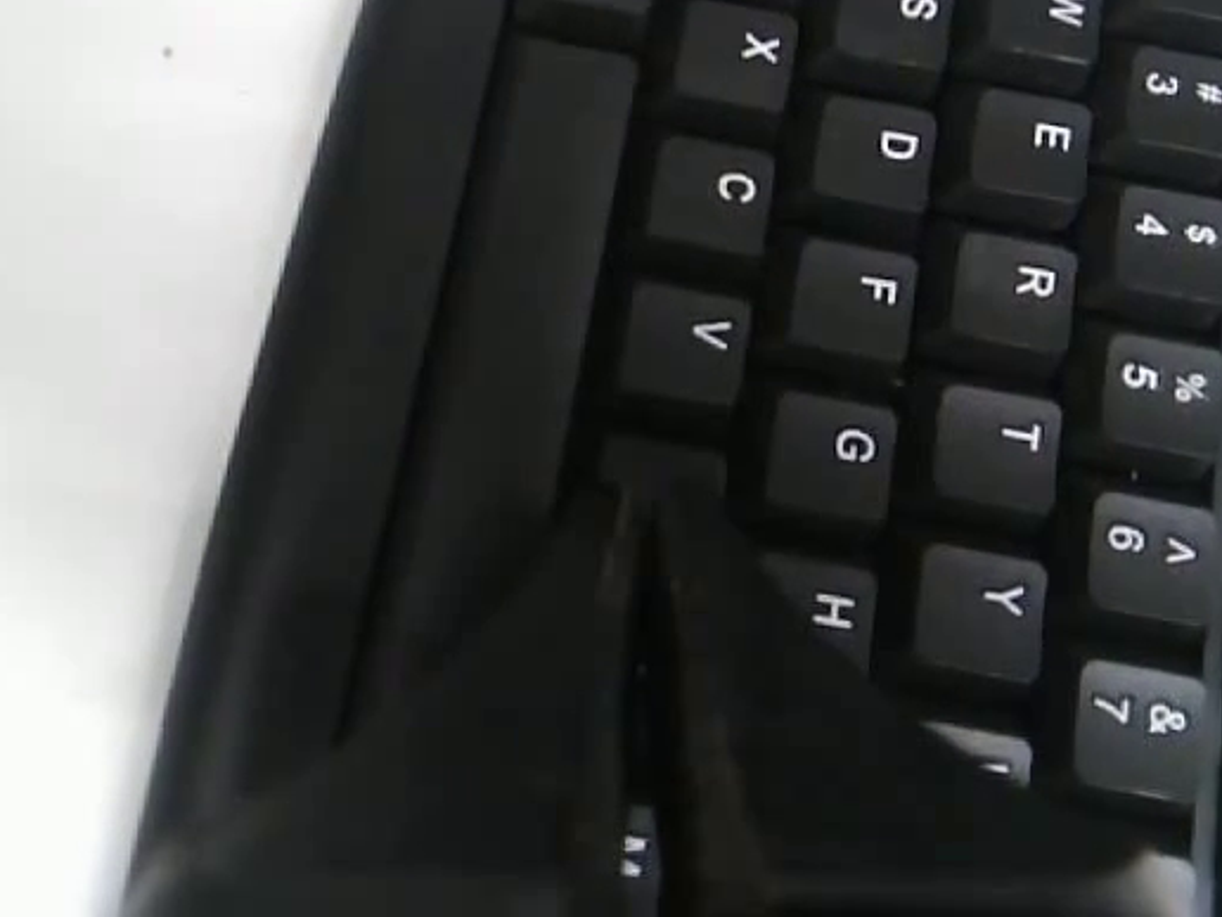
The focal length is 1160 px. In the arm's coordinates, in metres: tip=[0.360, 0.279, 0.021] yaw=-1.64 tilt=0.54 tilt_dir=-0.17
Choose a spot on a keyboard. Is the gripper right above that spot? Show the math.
Keyboard: pixel (860, 157)
Where the gripper would land: (637, 620)
Error right in the image ≈ 0.026 m
Error up in the image ≈ 0.055 m
Image right, in the arm's axes = (cos(yaw), sin(yaw)) = (cos(-1.64), sin(-1.64)) = (-0.069, -0.998)
Image up, in the arm's axes = (-sin(yaw), cos(yaw)) = (0.998, -0.069)
Move = error right × image right + error up × image up = 0.026 × (-0.069, -0.998) + 0.055 × (0.998, -0.069) = (0.053, -0.030) m
Target = tip + move = (0.360, 0.279) + (0.053, -0.030) = (0.413, 0.249) m
Length of the move = √(0.053² + (-0.030)²) = 0.061 m
Lined up (within 0.02 m)? 0.061 ≥ 0.02, so no
